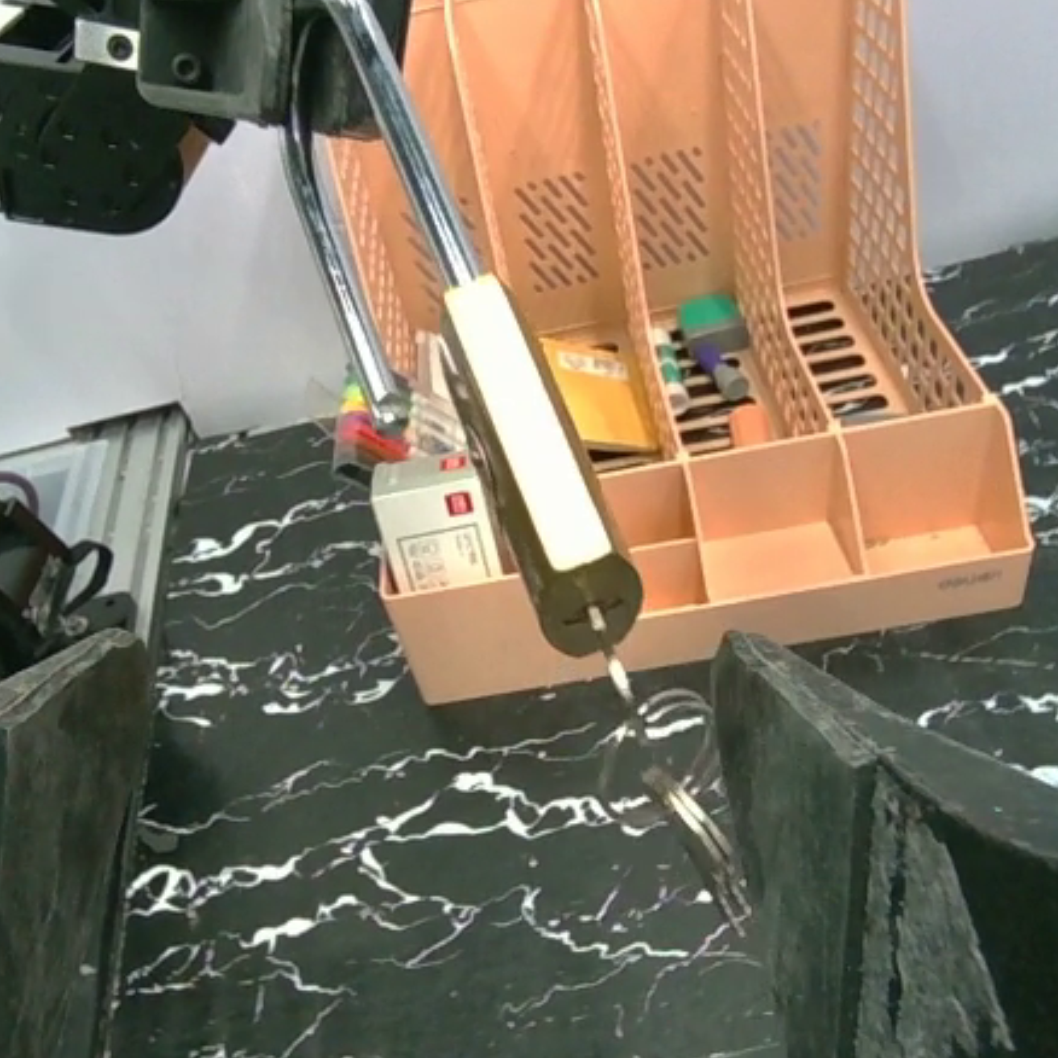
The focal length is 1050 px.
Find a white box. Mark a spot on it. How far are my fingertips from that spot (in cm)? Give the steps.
Where the fingertips would meet: at (424, 652), depth ≈ 14.9 cm
White box: at (431, 510), depth ≈ 51.8 cm
Ahead = object depth − fingertip depth = 51.8 − 14.9 = 36.9 cm
Right of the fingertips ≈ -1.6 cm
Down from the fingertips ≈ -2.6 cm
Total distance = √(ahead² + right² + down²) = √(36.9² + (-1.6)² + (-2.6)²) = 37.0 cm
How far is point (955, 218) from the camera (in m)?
0.810
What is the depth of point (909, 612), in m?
0.548
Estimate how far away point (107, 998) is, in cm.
49.2
